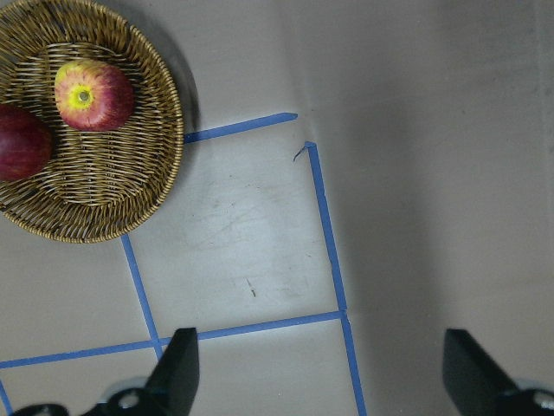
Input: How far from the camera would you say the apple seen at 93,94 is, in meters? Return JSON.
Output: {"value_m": 0.374}
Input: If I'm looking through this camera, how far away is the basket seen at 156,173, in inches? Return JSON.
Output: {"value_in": 17.5}
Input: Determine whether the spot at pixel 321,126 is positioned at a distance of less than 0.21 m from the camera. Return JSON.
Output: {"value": false}
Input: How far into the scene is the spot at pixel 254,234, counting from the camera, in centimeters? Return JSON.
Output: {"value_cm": 46.2}
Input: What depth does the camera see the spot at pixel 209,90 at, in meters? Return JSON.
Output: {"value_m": 0.431}
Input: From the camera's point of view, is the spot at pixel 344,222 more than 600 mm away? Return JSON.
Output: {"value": false}
